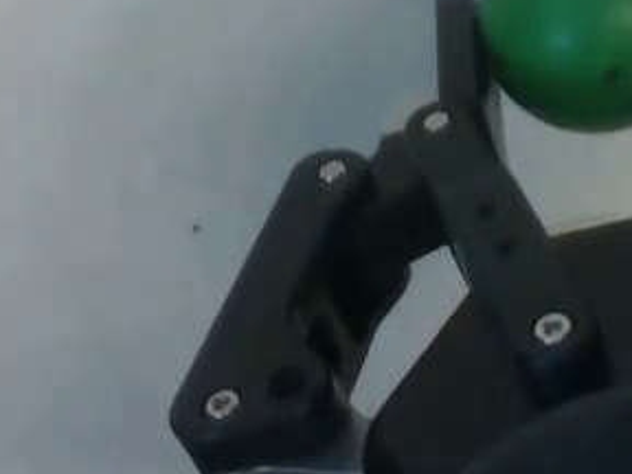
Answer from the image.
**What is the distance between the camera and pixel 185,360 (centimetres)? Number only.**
40.3

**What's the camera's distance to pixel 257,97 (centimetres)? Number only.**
33.6

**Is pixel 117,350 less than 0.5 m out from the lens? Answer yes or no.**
Yes.

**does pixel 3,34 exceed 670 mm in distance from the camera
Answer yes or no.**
No.

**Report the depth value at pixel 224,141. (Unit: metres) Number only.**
0.347

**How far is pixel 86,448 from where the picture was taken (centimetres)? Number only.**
43.4

